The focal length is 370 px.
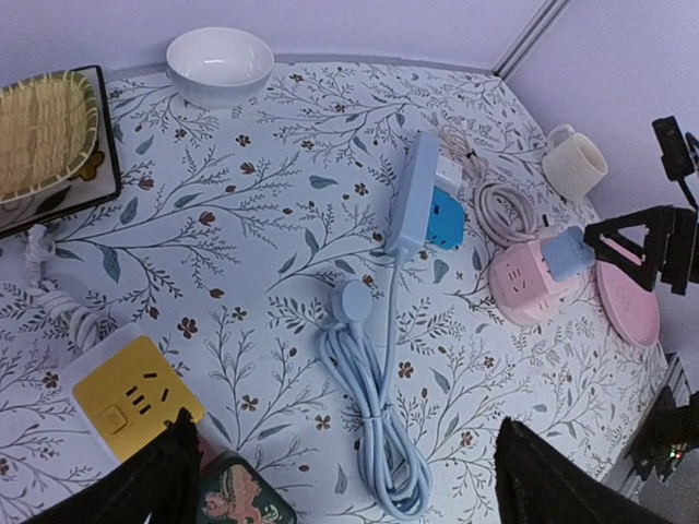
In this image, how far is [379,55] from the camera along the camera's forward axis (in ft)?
1.898

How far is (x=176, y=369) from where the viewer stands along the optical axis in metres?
0.265

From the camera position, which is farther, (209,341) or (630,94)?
(630,94)

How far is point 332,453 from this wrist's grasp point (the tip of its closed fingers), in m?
0.215

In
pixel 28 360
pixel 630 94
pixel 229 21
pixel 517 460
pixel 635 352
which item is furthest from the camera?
pixel 630 94

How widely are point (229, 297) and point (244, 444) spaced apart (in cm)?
12.4

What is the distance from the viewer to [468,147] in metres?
0.524

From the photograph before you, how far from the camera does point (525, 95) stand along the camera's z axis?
0.732 m

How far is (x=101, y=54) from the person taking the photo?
351 millimetres

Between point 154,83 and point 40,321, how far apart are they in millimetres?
302

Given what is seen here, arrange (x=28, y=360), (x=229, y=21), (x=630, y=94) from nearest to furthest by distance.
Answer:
(x=28, y=360), (x=229, y=21), (x=630, y=94)

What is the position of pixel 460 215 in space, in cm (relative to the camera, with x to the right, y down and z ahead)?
(13.5, -4.9, 42.6)

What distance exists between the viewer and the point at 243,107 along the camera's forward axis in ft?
1.334

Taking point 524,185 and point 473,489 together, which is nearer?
point 473,489

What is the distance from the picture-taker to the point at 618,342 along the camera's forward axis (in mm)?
472

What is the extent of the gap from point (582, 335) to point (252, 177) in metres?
0.476

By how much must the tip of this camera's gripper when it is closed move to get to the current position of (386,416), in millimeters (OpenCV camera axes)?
(32, 79, 192)

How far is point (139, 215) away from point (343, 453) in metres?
0.278

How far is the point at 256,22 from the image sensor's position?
1.401 ft

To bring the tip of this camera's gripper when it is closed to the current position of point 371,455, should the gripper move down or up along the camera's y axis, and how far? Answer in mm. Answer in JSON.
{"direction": "down", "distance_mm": 105}

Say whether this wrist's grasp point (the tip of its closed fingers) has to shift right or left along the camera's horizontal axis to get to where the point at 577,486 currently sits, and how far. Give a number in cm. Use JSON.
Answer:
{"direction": "right", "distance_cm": 4.7}

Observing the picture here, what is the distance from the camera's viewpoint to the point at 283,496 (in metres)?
0.249

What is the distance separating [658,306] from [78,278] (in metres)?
0.904

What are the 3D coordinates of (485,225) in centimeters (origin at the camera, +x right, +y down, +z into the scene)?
(18.0, -4.1, 45.9)

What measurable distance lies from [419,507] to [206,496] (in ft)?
0.602

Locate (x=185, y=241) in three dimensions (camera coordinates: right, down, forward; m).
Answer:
(-0.145, -0.014, 0.314)

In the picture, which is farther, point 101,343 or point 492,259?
point 492,259
